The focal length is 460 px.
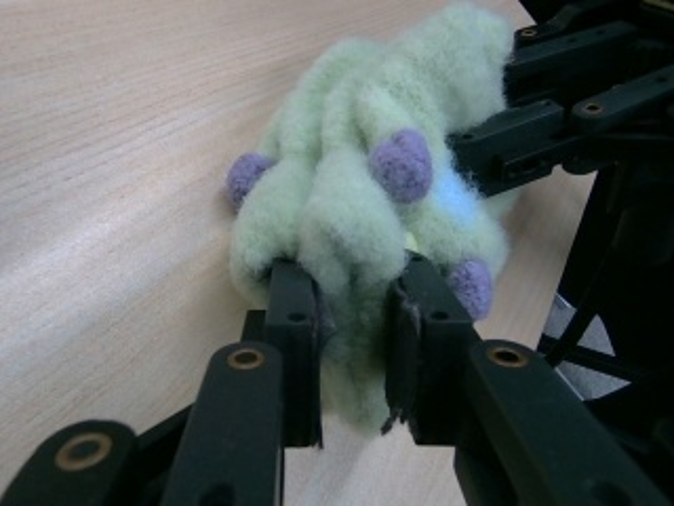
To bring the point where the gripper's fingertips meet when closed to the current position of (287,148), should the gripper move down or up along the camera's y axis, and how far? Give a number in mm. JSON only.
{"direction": "up", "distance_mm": 31}

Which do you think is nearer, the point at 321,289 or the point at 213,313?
the point at 321,289

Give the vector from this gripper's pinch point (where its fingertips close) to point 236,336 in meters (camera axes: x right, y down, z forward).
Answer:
(-0.028, 0.013, 0.000)

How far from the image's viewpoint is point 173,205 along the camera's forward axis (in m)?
0.118

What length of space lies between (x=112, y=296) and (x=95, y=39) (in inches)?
3.03

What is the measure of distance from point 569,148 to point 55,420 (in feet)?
0.490

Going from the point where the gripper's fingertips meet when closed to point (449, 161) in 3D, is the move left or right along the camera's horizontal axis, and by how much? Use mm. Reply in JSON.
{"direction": "right", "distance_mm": 25}

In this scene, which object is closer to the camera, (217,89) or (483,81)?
(483,81)

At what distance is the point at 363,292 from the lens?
3.34 inches

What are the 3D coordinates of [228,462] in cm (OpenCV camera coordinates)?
(-1.2, 2.2, 4.8)

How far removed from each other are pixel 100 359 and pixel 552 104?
141mm

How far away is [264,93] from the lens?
0.518ft

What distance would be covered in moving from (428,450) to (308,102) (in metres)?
0.103

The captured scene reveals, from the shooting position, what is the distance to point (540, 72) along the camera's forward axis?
6.54 inches

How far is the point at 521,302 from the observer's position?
0.199 meters

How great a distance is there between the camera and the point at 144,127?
0.123 metres

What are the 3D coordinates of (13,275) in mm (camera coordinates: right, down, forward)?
(-66, 5, 89)

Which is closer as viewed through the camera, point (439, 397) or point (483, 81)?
point (439, 397)

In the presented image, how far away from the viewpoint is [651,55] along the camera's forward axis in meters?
0.163

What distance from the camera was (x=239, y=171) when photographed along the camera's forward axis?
0.125 metres

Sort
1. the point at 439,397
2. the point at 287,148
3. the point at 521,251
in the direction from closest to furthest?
1. the point at 439,397
2. the point at 287,148
3. the point at 521,251

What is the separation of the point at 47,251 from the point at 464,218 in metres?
0.093

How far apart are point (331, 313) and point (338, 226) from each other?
0.66 inches

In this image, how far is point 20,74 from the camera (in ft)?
0.353

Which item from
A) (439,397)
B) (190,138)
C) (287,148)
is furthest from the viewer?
(190,138)

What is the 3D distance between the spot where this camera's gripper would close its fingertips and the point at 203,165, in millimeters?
55

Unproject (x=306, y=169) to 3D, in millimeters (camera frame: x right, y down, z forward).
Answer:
(-7, -17, 95)
